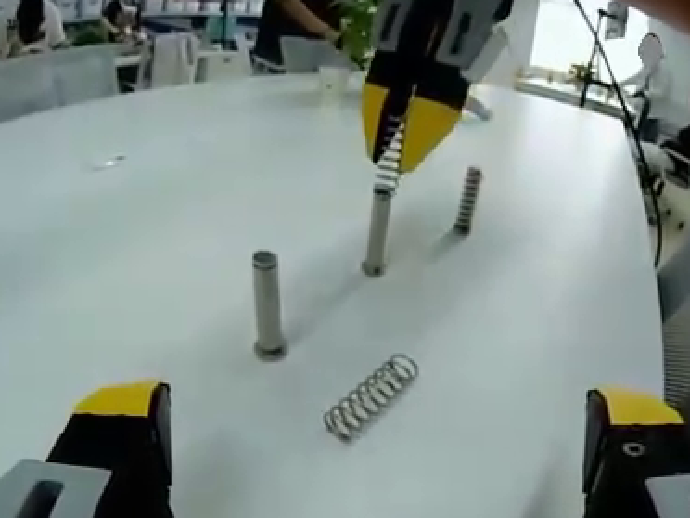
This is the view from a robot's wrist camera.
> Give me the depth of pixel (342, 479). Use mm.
About 143 millimeters from the camera.
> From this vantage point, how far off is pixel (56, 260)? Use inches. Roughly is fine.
About 10 inches.
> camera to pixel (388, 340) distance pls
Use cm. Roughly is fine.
Depth: 22 centimeters.
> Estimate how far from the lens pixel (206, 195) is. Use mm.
363 millimeters or so.
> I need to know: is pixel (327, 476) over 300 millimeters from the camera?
no
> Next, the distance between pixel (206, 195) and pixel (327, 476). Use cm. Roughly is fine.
About 29 centimeters, straight-line.
